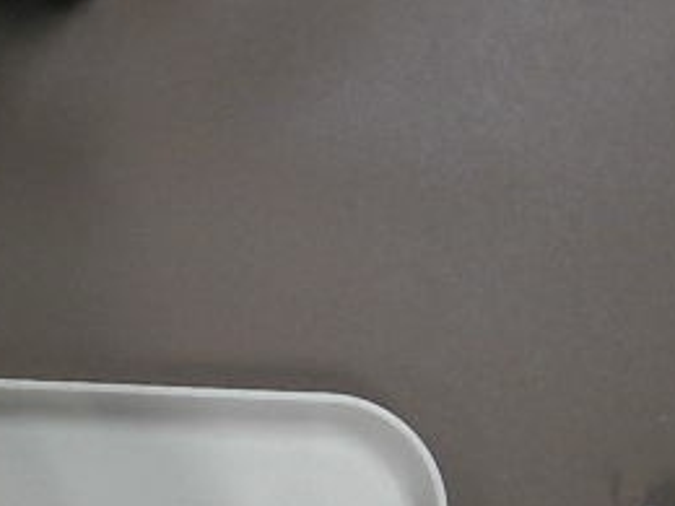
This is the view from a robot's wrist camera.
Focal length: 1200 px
The depth of point x=388, y=473 is 36.3 cm.
distance from point x=338, y=27 to point x=525, y=211 is roughly 8.3 cm
From where the picture was taken, point x=338, y=27 is about 39.5 cm away.
The direct distance between point x=377, y=289 and point x=216, y=208 works out to 5.6 cm.
The range from the camera to point x=138, y=60 is 38.3 cm.
Measured from the camera, point x=377, y=289 is 37.8 cm away.
Taking depth into account, point x=281, y=175 and point x=138, y=60 are 5.8 cm apart.
The distance between the lens and point x=281, y=175 is 38.1 cm.
